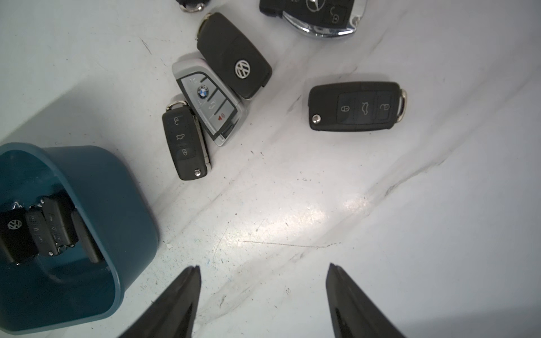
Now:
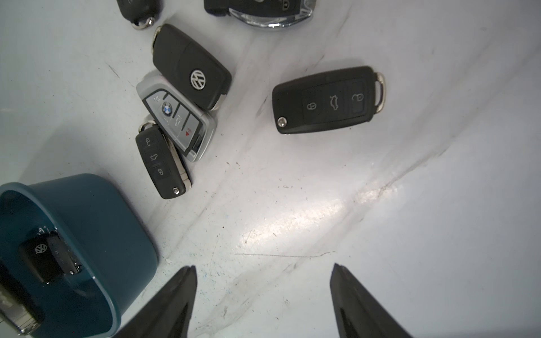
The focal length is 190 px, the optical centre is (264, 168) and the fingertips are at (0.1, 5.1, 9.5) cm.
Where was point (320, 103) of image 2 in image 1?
[352, 107]
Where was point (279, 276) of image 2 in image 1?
[285, 264]
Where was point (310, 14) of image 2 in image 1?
[353, 31]
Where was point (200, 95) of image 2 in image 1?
[241, 84]
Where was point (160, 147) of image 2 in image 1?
[189, 128]
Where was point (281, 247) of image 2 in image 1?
[291, 236]
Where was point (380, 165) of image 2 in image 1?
[390, 168]
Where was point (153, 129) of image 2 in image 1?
[184, 109]
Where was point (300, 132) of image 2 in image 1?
[330, 130]
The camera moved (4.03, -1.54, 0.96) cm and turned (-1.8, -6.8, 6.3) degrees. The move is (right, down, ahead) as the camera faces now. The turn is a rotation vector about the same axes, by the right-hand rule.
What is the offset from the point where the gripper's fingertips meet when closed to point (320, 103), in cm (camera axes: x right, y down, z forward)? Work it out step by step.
In image 1: (352, 107)
Lens distortion: small
Without the rotation = (352, 107) rotated by (1.8, 6.8, -6.3) degrees = (374, 85)
Disparity in x = 374 - 320 = 54 px
Pixels from centre = 374 - 264 = 110 px
Depth = (focal length * move right - pixels from centre * move ahead) / disparity = (190 * 4.03 - 110 * 0.96) / 54 = (765.7 - 105.6) / 54 = 660.1 / 54 = 12.2 cm
Right of the camera ≈ 3.6 cm
Down from the camera ≈ -3.9 cm
Offset = (right, down, depth) - fingertips = (3.6, -3.9, 12.2) - (0.1, 5.1, 9.5) = (3.5, -9.0, 2.7) cm
Between the fingers? no
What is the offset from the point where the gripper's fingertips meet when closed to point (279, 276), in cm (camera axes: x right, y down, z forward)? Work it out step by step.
In image 1: (285, 264)
Lens distortion: small
Without the rotation = (285, 264) rotated by (1.8, 6.8, -6.3) degrees = (318, 255)
Disparity in x = 318 - 279 = 39 px
Pixels from centre = 318 - 264 = 54 px
Depth = (focal length * move right - pixels from centre * move ahead) / disparity = (190 * 4.03 - 54 * 0.96) / 39 = (765.7 - 51.84) / 39 = 713.86 / 39 = 18.3 cm
Right of the camera ≈ 1.5 cm
Down from the camera ≈ 9.7 cm
Offset = (right, down, depth) - fingertips = (1.5, 9.7, 18.3) - (0.1, 5.1, 9.5) = (1.4, 4.6, 8.8) cm
Between the fingers? no
